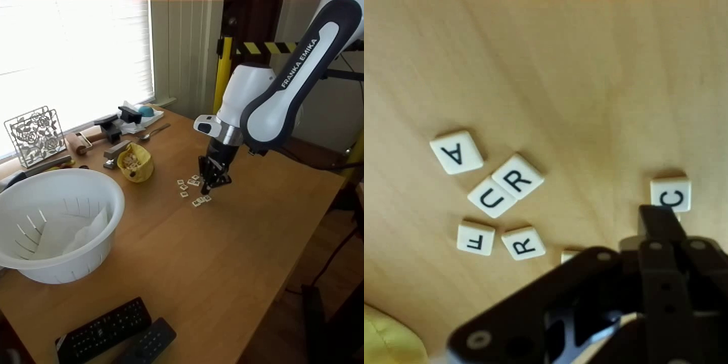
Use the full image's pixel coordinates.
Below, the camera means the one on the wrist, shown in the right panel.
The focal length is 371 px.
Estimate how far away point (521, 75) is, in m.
0.152
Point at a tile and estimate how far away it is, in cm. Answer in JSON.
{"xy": [457, 151], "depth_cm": 17.0}
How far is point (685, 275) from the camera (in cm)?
11.9
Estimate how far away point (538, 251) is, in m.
0.201
